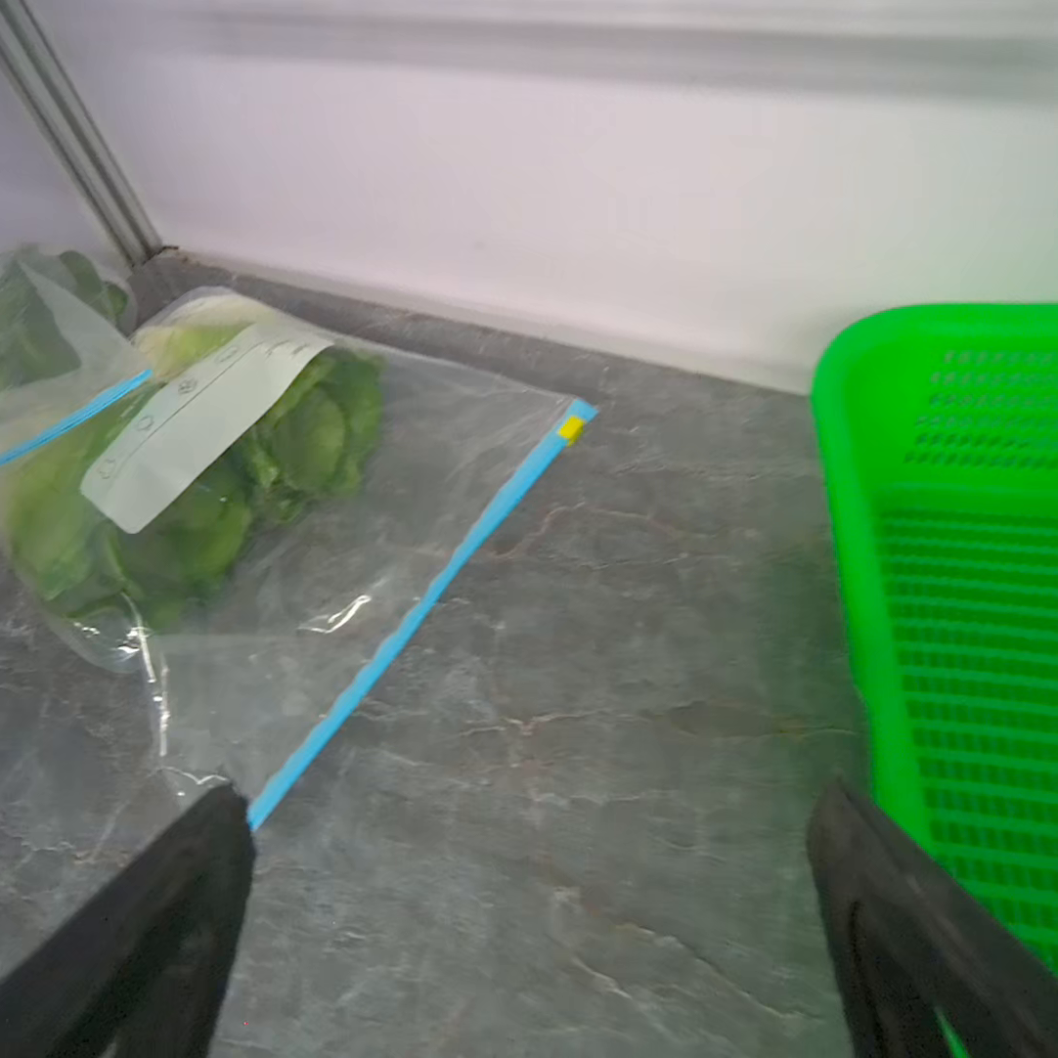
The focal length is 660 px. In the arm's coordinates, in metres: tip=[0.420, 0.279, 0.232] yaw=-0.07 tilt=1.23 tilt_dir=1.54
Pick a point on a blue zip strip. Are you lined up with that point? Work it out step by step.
Blue zip strip: at (551, 444)
Where the gripper would land if it went straight down: (603, 1012)
Gap right in the picture ≈ -0.012 m
Gap up in the picture ≈ 0.273 m
Picture right, in the arm's axes = (cos(yaw), sin(yaw)) = (cos(-0.07), sin(-0.07)) = (0.998, -0.070)
Picture up, in the arm's axes = (-sin(yaw), cos(yaw)) = (0.070, 0.998)
Move = gap right * picture right + gap up * picture up = -0.012 * (0.998, -0.070) + 0.273 * (0.070, 0.998) = (0.007, 0.273) m
Target = tip + move = (0.420, 0.279) + (0.007, 0.273) = (0.427, 0.552) m
Distance to move = sqrt(0.007^2 + 0.273^2) = 0.273 m
Lined up (within 0.02 m)? 0.273 >= 0.02, so no
